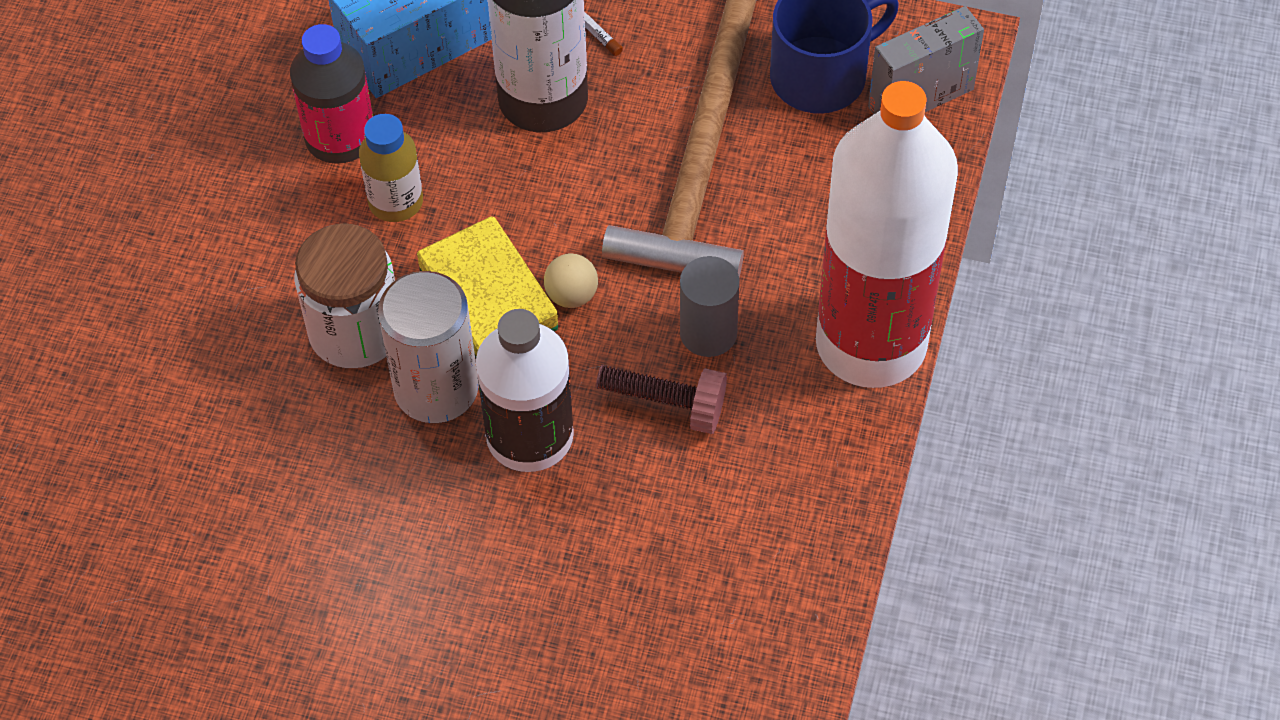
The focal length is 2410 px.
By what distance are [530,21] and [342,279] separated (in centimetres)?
25.6

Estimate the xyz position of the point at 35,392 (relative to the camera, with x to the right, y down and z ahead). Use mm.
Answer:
(-472, 25, 1876)

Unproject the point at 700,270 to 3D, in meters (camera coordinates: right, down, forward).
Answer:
(0.046, -0.068, 1.838)

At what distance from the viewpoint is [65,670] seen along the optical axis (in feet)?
5.755

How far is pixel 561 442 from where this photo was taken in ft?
5.970

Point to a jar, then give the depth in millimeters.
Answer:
(343,293), 1798 millimeters

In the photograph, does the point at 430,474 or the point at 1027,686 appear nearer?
the point at 430,474

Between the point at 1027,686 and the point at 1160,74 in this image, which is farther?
the point at 1160,74

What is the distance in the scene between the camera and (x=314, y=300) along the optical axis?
180.9 centimetres

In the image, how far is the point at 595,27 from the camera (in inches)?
80.49

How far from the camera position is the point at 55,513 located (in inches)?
71.69

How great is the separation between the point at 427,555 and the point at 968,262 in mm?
1174

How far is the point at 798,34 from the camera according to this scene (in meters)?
2.035

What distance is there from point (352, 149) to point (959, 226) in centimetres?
50.0

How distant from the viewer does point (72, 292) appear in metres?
1.924

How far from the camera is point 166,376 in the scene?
6.175 feet

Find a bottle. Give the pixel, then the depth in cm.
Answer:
[330,95], 191.0 cm

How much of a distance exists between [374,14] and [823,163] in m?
0.389
